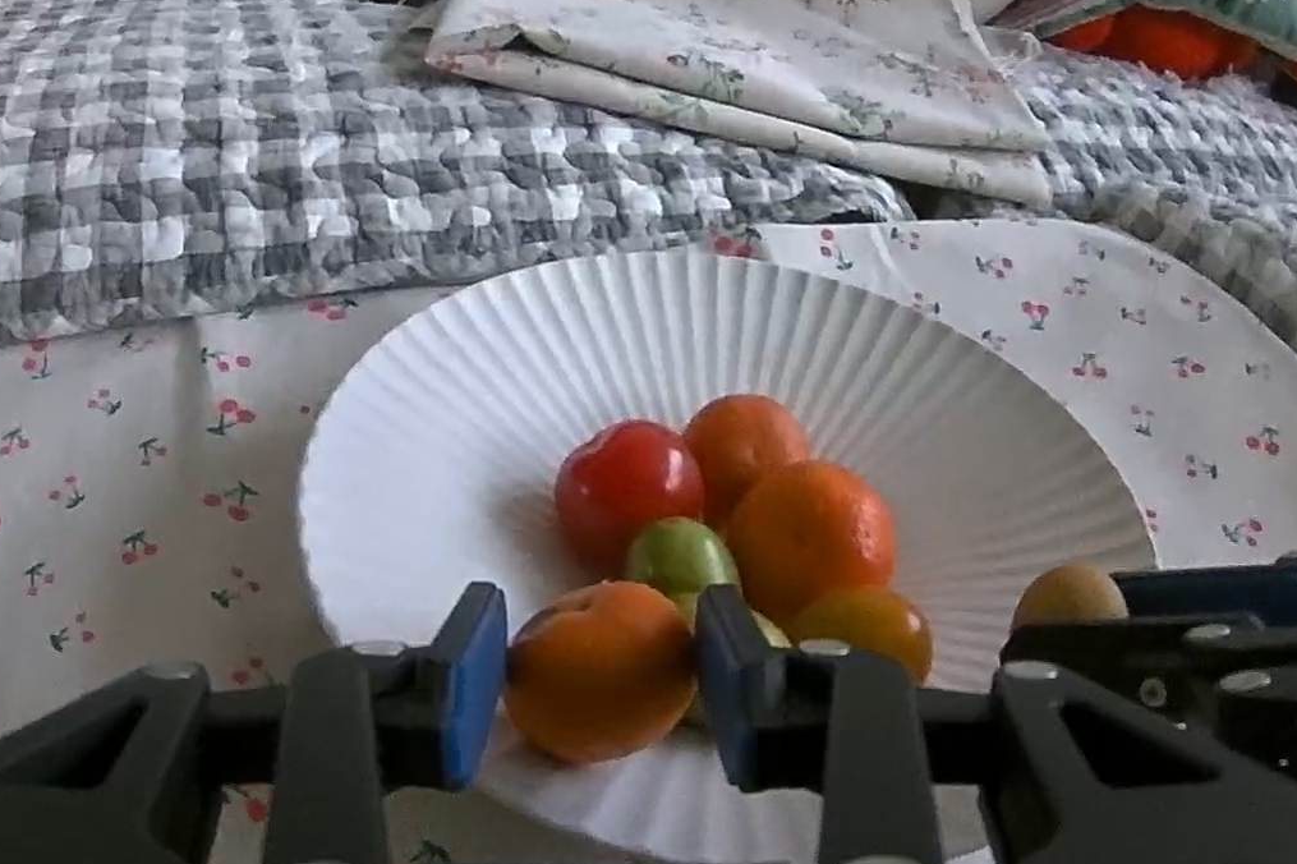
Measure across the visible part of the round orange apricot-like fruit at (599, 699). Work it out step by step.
Actual size: about 3.1 cm
Endpoints: (590, 586), (605, 762)
Size in pixels = sqrt((605 - 590)^2 + (762 - 586)^2) = 177 px
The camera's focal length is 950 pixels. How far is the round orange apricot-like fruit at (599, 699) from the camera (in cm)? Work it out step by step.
Depth = focal length * actual size / size in pixels = 950 * 3.1 / 177 = 16.6 cm
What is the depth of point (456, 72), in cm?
38.0
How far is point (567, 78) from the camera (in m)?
0.385
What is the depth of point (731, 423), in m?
0.245
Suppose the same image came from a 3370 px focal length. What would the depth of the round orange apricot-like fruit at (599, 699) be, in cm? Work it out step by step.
Depth = focal length * actual size / size in pixels = 3370 * 3.1 / 177 = 59.0 cm
